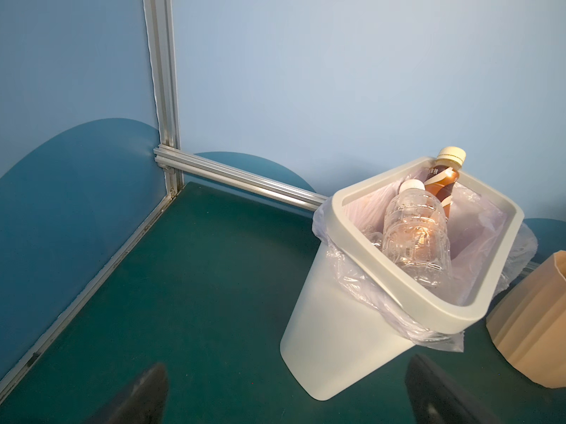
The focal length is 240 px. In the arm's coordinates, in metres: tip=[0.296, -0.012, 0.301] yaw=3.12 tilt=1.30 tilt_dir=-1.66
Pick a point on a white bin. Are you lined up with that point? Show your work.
White bin: pixel (333, 337)
Spot straight below the gripper: below the picture
Gap right in the picture ≈ 0.091 m
Gap up in the picture ≈ 0.077 m
Picture right, in the arm's axes = (cos(yaw), sin(yaw)) = (cos(3.12), sin(3.12)) = (-1.000, 0.022)
Picture up, in the arm's axes = (-sin(yaw), cos(yaw)) = (-0.022, -1.000)
Move = gap right × picture right + gap up × picture up = 0.091 × (-1.000, 0.022) + 0.077 × (-0.022, -1.000) = (-0.093, -0.075) m
New position = tip + move = (0.296, -0.012) + (-0.093, -0.075) = (0.203, -0.087) m
Distance to move = √((-0.093)² + (-0.075)²) = 0.119 m
Lined up (within 0.02 m)? 0.119 ≥ 0.02, so no
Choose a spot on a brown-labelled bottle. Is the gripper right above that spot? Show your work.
Brown-labelled bottle: pixel (442, 179)
Spot straight below the gripper: below the picture
Gap right in the picture ≈ 0.216 m
Gap up in the picture ≈ 0.227 m
Picture right, in the arm's axes = (cos(yaw), sin(yaw)) = (cos(3.12), sin(3.12)) = (-1.000, 0.022)
Picture up, in the arm's axes = (-sin(yaw), cos(yaw)) = (-0.022, -1.000)
Move = gap right × picture right + gap up × picture up = 0.216 × (-1.000, 0.022) + 0.227 × (-0.022, -1.000) = (-0.221, -0.222) m
New position = tip + move = (0.296, -0.012) + (-0.221, -0.222) = (0.075, -0.234) m
Distance to move = √((-0.221)² + (-0.222)²) = 0.313 m
Lined up (within 0.02 m)? 0.313 ≥ 0.02, so no
